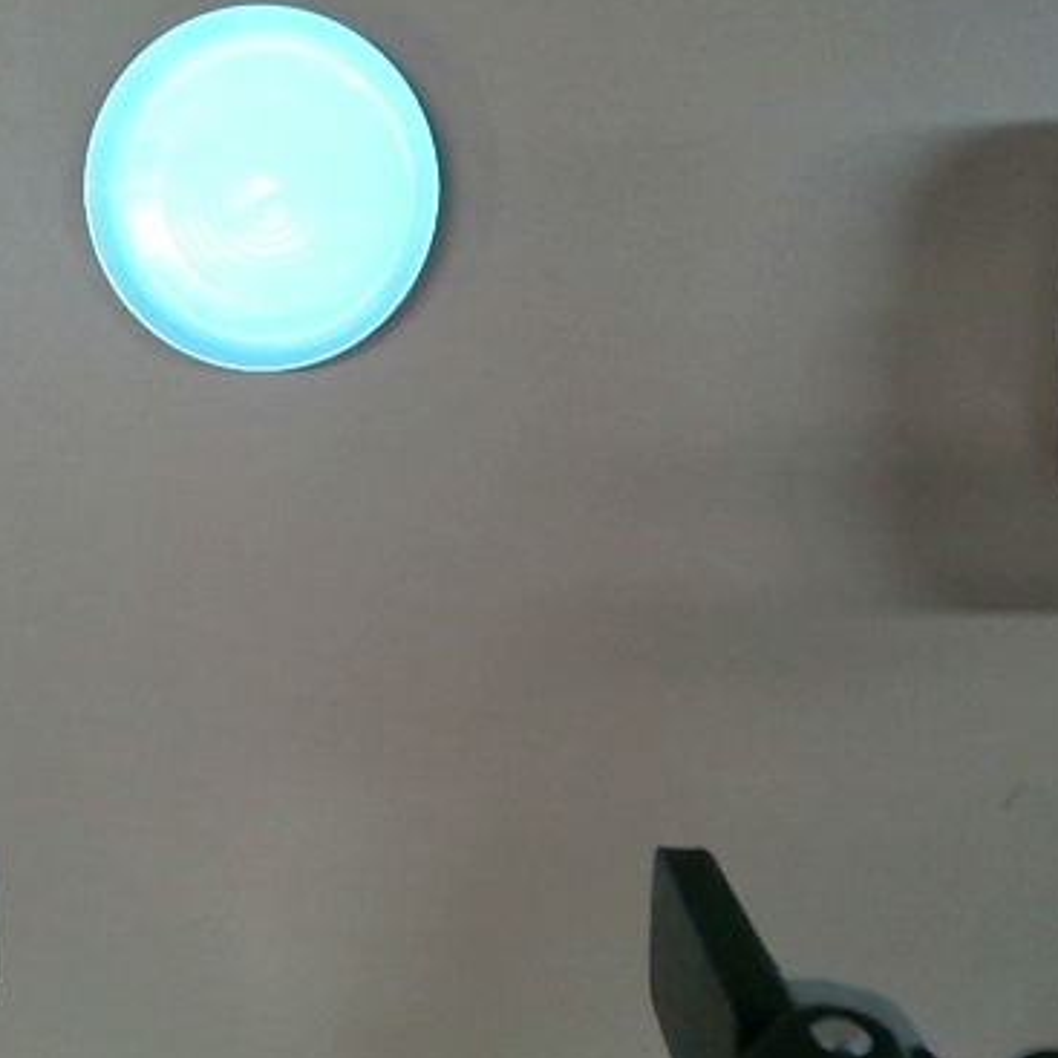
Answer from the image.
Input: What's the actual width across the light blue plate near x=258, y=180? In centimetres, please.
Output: 18.4 centimetres.
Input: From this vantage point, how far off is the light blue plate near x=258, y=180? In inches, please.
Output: 23.1 inches.
